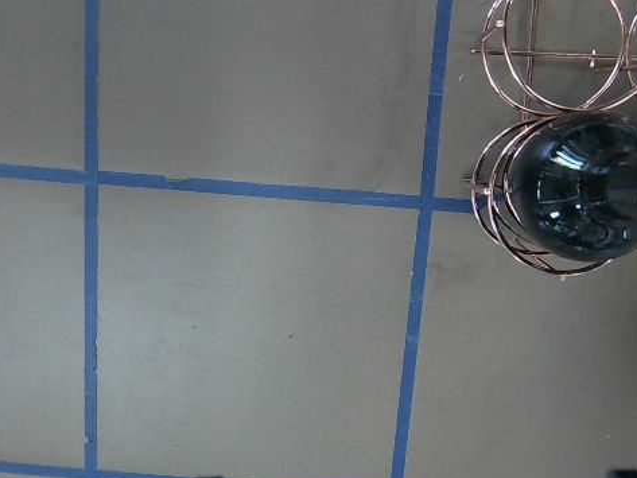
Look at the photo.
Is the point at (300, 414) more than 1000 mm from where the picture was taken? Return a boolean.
false

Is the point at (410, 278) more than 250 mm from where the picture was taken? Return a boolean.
true

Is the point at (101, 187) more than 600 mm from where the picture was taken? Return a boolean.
false

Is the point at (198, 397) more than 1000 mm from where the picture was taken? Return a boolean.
false

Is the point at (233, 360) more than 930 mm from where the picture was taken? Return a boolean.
false

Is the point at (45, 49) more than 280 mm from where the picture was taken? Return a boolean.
true

